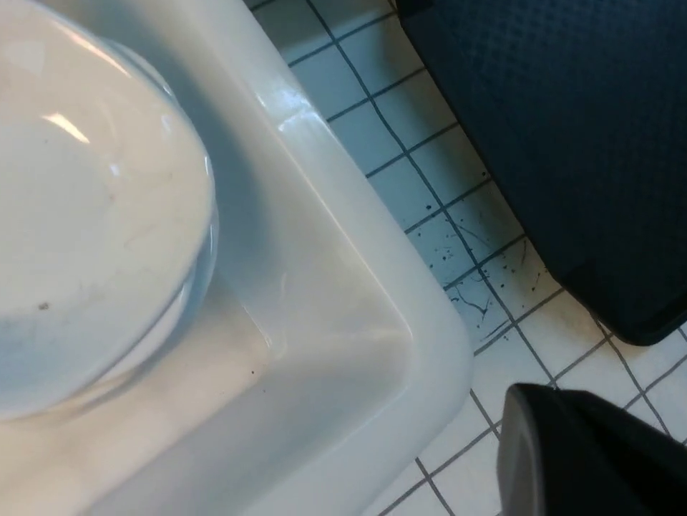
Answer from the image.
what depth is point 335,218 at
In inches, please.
I'd estimate 8.4in.
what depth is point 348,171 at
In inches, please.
I'd estimate 8.5in.
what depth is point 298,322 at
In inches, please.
I'd estimate 11.6in.
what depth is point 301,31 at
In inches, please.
I'd estimate 15.0in.
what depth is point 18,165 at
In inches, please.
I'd estimate 8.9in.
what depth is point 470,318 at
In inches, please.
I'd estimate 14.8in.
